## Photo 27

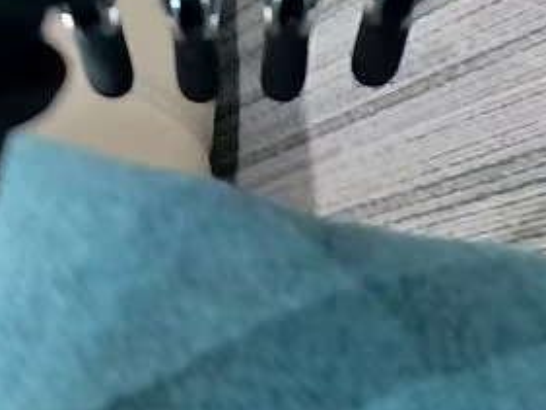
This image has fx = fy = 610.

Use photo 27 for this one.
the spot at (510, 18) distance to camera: 57.6 cm
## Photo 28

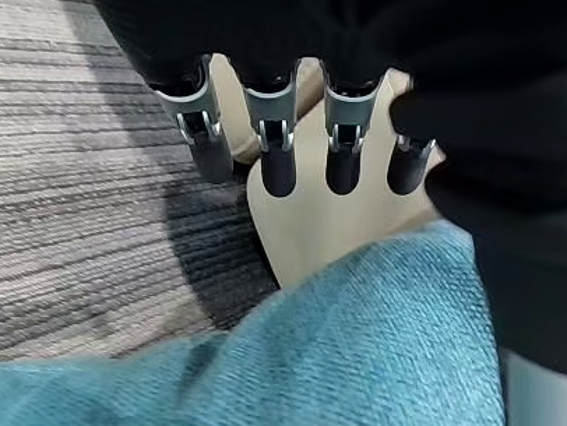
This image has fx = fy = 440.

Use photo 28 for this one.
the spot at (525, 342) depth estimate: 5.7 cm
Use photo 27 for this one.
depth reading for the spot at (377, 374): 10.7 cm
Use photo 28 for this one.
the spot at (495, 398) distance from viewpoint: 9.7 cm
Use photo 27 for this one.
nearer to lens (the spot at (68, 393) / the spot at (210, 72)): The spot at (68, 393)
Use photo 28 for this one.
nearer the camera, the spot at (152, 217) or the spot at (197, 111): The spot at (197, 111)
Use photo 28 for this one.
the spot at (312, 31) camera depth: 8.2 cm
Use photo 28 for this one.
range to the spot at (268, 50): 9.2 cm
